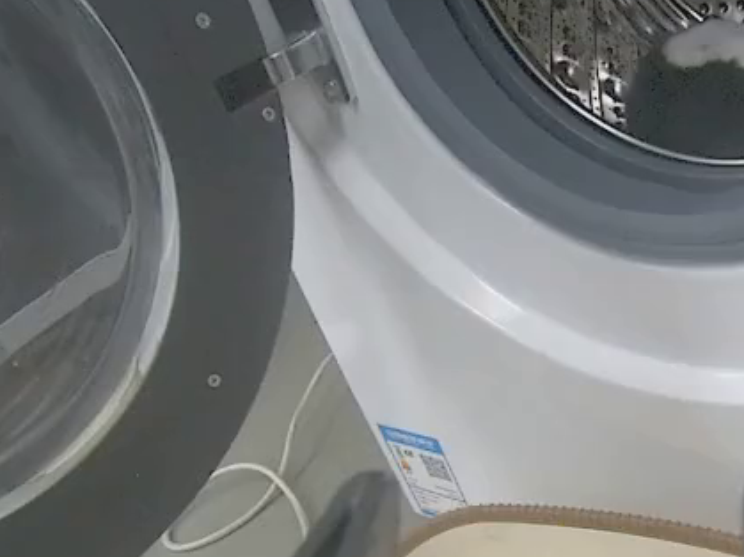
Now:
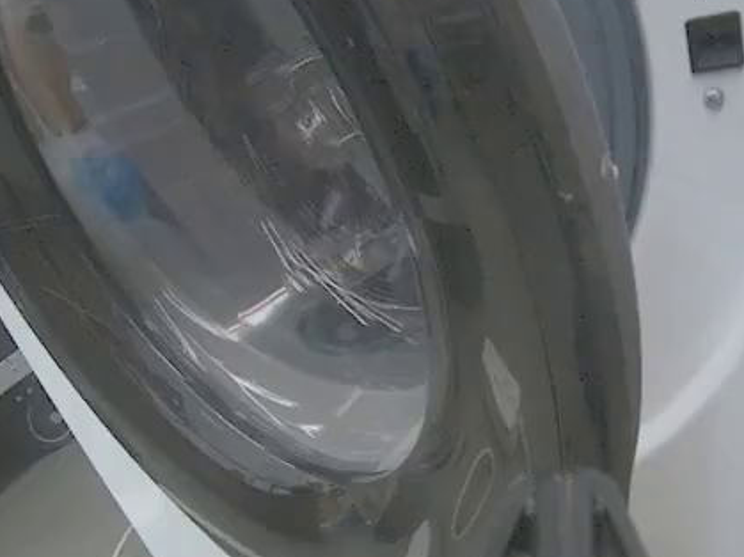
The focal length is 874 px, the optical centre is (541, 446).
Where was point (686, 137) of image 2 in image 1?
out of view
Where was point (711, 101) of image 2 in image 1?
out of view
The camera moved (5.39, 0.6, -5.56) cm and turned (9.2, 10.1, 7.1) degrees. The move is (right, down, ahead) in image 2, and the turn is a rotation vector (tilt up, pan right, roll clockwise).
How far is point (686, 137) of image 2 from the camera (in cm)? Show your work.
Match in image 1: out of view, so can't triangulate
Estimated depth: about 38.6 cm
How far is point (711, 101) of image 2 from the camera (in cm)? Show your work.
Match in image 1: out of view, so can't triangulate
Estimated depth: about 37.2 cm
